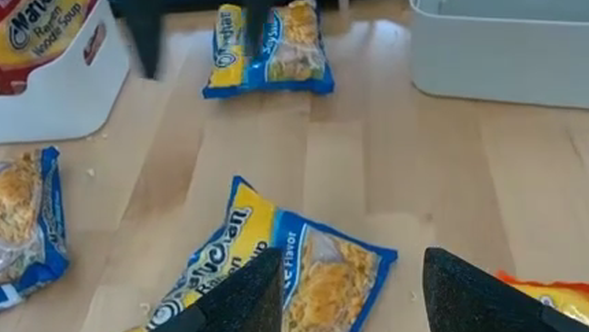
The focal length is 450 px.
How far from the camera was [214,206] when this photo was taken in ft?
1.13

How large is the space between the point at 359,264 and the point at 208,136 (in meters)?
0.19

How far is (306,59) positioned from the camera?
0.41 m

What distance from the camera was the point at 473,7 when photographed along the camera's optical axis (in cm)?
44.0

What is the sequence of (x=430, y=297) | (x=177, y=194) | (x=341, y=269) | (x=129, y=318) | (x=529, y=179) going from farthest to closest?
(x=177, y=194) > (x=529, y=179) > (x=129, y=318) > (x=341, y=269) > (x=430, y=297)

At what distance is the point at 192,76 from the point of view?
0.46 m

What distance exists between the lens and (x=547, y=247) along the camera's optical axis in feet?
0.93

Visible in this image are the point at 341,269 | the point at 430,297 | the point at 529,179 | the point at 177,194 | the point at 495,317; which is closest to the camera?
the point at 495,317

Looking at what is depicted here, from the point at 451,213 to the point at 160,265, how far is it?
0.688ft

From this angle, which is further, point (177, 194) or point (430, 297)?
point (177, 194)

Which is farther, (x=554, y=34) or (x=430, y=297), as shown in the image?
(x=554, y=34)

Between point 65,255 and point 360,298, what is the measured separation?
0.691 feet

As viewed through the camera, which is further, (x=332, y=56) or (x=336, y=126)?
(x=332, y=56)

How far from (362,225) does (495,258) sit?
3.57 inches

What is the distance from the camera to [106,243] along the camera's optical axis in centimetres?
33.5

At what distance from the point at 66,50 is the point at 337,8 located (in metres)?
0.29

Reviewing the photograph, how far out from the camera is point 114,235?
0.34m

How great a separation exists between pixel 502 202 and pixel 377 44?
0.22m

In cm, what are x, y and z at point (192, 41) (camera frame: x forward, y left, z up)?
(50.8, 11.4, 13.9)

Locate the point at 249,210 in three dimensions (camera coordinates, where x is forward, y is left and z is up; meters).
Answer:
(0.286, 0.028, -0.029)

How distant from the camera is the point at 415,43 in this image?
0.37 m

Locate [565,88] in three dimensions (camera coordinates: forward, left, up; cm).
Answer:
(34.8, -21.7, 6.2)

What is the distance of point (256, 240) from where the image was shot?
0.895 feet
